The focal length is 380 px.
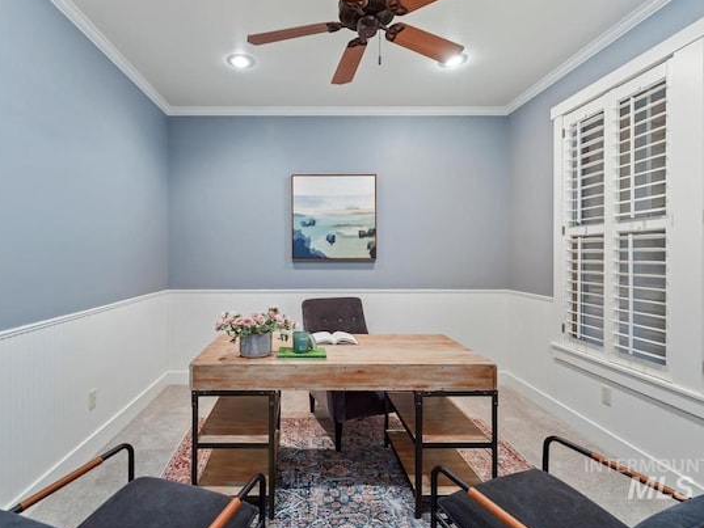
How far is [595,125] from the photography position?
2809 mm

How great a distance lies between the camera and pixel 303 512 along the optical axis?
6.36ft

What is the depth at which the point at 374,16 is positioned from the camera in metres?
1.86

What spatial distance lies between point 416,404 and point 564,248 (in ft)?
6.35

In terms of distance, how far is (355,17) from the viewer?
187cm

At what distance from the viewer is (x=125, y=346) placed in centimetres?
282

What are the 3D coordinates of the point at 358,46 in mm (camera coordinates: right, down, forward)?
(30, -1189, 2043)

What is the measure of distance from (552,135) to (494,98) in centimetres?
75

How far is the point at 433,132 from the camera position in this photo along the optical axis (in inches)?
154

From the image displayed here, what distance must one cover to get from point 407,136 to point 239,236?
2000mm

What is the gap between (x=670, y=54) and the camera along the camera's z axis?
2183 mm

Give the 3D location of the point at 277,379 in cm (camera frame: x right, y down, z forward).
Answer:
(-38, 58, 189)

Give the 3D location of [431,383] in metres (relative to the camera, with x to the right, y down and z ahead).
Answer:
(0.40, 0.60, 1.96)

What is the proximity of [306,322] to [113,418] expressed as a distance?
5.07 feet

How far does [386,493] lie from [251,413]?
0.89 metres

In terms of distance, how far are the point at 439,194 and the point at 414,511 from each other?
286cm

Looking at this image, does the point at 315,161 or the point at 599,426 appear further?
the point at 315,161

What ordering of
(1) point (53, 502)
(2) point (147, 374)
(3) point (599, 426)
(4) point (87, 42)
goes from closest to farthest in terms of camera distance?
(1) point (53, 502) < (4) point (87, 42) < (3) point (599, 426) < (2) point (147, 374)

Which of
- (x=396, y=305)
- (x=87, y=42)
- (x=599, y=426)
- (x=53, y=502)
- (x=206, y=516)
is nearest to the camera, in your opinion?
(x=206, y=516)

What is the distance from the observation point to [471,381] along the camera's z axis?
1.95 metres

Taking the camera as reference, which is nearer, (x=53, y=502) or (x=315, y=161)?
(x=53, y=502)

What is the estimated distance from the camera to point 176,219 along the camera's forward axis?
3719 millimetres

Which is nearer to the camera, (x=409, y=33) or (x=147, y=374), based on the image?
(x=409, y=33)
